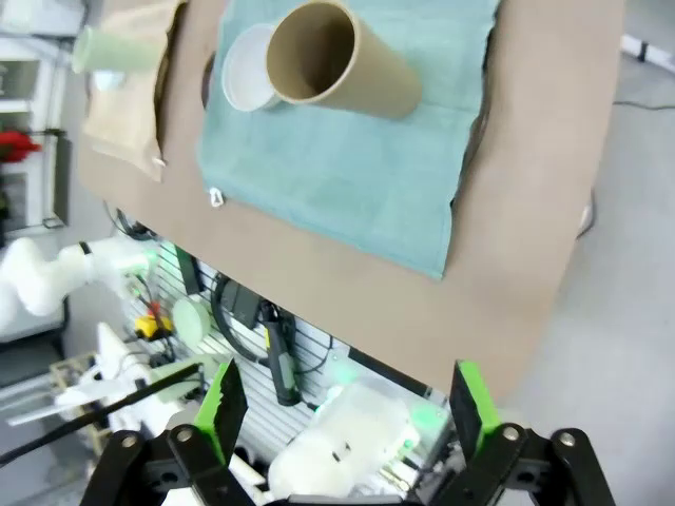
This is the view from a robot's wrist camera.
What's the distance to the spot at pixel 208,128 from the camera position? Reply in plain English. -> From the look of it, the spot at pixel 208,128 is 53.1 cm from the camera.
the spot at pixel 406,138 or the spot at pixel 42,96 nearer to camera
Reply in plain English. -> Looking at the spot at pixel 406,138 and the spot at pixel 42,96, what sits nearer the lens is the spot at pixel 406,138.
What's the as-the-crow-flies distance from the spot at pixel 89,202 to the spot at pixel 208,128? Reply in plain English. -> The segment joining the spot at pixel 89,202 and the spot at pixel 208,128 has a length of 298.1 cm.
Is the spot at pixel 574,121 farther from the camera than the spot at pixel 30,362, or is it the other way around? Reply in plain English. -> Given the spot at pixel 574,121 and the spot at pixel 30,362, the farther one from the lens is the spot at pixel 30,362.
